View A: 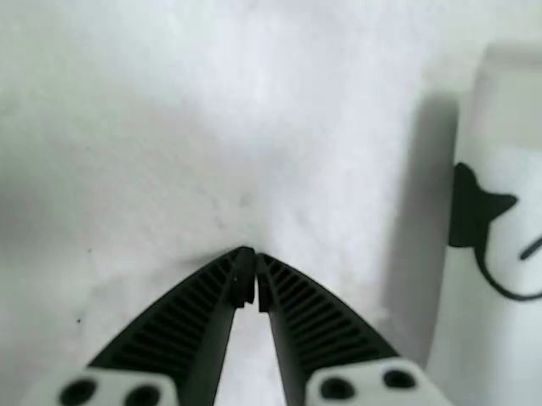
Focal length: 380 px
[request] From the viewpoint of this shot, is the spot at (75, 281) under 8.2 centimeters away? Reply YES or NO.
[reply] NO
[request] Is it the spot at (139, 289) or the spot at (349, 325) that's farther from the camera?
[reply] the spot at (139, 289)
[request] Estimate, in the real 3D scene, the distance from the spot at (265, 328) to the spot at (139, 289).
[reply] 5.8 centimeters
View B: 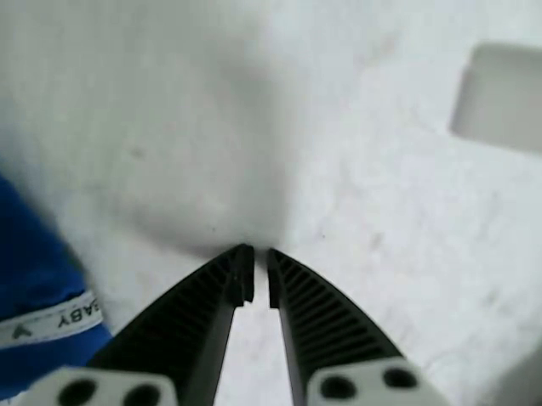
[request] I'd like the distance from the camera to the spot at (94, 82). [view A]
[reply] 13.9 centimeters
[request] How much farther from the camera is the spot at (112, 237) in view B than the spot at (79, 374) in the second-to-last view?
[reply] 8.4 centimeters
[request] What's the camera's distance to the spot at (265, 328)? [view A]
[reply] 17.2 centimeters
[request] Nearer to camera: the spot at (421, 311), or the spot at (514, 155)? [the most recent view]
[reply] the spot at (514, 155)
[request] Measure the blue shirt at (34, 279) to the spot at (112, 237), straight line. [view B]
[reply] 3.1 centimeters
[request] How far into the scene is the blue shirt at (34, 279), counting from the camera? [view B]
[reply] 14.1 centimeters
